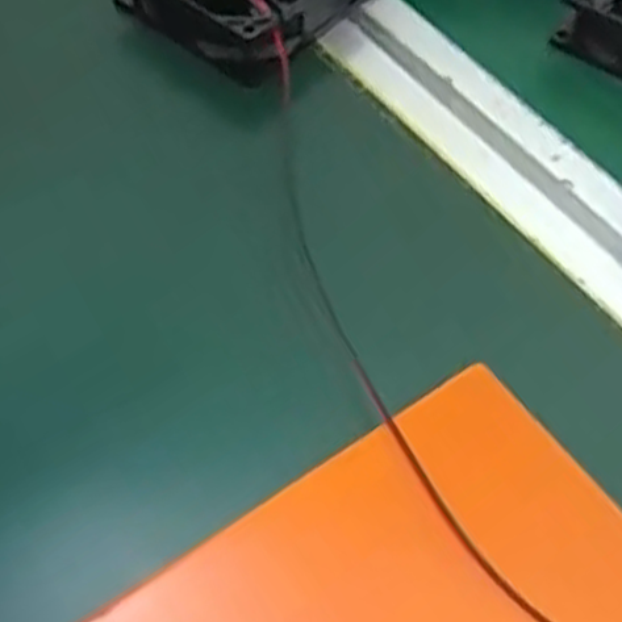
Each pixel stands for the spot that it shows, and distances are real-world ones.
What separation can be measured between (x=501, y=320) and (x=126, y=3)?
20.9cm

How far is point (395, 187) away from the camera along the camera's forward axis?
442 mm

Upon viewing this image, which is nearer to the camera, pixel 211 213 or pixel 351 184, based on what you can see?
pixel 351 184

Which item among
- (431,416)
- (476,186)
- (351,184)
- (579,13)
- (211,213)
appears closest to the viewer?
(431,416)

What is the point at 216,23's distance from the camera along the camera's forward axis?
37.9 centimetres

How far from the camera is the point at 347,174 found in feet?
1.452

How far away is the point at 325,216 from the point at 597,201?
13.2 cm

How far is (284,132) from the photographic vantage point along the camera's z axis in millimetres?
438

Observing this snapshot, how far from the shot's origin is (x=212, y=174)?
484 millimetres

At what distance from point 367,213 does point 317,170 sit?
2.9 cm

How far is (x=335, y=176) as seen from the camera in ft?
1.456

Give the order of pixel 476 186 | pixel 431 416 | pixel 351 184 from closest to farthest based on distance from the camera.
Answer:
1. pixel 431 416
2. pixel 476 186
3. pixel 351 184

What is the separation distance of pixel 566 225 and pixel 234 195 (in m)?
0.180

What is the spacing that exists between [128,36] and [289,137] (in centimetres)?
8.5

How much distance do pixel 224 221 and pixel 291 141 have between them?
7.6 cm

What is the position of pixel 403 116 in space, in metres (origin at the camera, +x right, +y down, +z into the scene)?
(0.034, -0.072, 0.382)

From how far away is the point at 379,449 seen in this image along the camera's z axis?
280 millimetres

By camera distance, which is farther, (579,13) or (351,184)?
(351,184)

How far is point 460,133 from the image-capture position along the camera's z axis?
372mm

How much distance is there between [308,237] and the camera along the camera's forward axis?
1.511ft

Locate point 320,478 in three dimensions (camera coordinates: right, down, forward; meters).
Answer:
(0.002, 0.045, 0.278)

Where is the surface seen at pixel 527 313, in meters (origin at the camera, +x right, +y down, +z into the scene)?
(0.093, 0.001, 0.443)

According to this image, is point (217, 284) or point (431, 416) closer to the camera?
point (431, 416)
